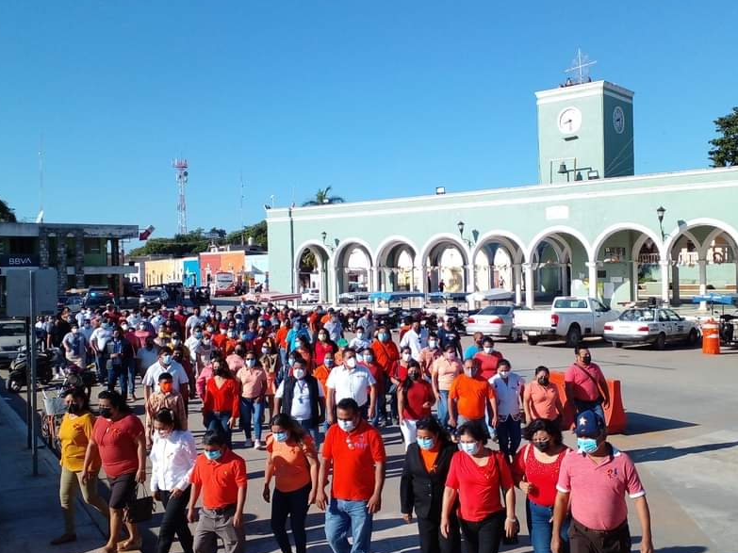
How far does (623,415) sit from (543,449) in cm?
648

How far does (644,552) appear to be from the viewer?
495 cm

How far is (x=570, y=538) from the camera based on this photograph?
4998mm

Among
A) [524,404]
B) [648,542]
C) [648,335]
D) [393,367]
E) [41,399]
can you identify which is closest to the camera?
[648,542]

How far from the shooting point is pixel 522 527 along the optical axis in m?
7.56

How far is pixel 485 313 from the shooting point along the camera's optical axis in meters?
26.5

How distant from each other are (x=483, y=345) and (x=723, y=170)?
23679mm

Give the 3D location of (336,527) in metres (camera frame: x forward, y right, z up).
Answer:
(6.14, -0.26, -2.03)

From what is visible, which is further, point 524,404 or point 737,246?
point 737,246

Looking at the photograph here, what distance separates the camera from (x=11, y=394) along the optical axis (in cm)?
1691

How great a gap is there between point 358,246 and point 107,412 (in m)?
37.4

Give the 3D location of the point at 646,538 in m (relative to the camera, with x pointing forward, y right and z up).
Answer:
(4.92, 1.82, -1.72)

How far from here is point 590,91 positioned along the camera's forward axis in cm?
4165

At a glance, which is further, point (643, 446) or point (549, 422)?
point (643, 446)

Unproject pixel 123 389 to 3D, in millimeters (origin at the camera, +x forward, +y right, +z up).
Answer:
(16034, -5153, -2381)

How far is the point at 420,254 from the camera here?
1587 inches

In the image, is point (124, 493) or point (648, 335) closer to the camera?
point (124, 493)

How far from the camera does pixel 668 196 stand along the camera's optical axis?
31876mm

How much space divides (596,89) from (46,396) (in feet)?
120

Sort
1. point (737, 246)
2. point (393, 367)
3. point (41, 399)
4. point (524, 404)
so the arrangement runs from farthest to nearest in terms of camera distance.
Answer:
point (737, 246), point (41, 399), point (393, 367), point (524, 404)

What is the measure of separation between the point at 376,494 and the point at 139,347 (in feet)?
36.2

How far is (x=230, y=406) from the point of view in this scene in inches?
401

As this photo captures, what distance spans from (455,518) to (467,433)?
693mm
